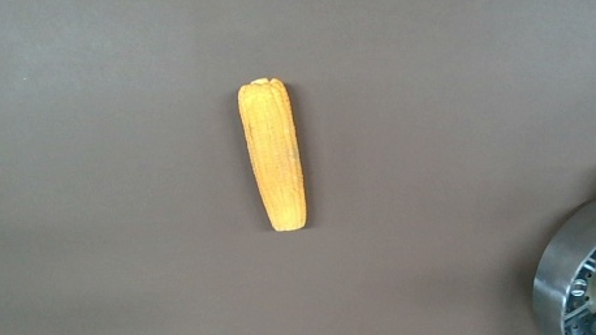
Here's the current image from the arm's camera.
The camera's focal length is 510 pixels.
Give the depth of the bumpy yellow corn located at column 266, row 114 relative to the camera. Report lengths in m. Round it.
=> about 0.49 m
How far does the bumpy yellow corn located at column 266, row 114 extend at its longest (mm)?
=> about 153 mm
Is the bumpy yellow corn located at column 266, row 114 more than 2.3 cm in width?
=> yes
